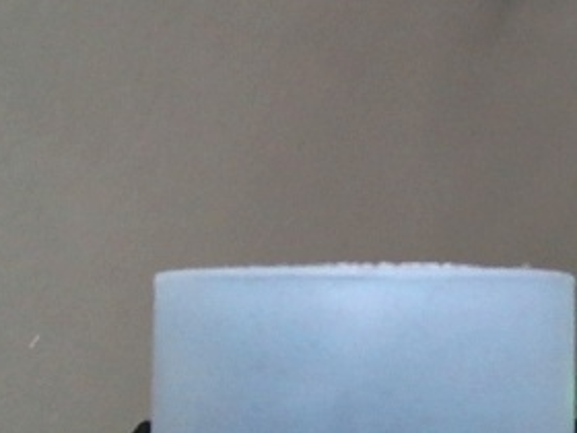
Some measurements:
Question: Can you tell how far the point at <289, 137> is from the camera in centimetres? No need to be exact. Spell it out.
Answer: Fifty-four centimetres

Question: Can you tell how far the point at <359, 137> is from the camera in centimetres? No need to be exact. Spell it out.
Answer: Fifty-four centimetres

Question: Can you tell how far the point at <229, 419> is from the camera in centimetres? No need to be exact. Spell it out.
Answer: Eleven centimetres

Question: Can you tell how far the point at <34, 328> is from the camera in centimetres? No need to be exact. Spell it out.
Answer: Sixty-one centimetres

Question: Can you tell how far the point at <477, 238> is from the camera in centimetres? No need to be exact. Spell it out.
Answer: Fifty-five centimetres

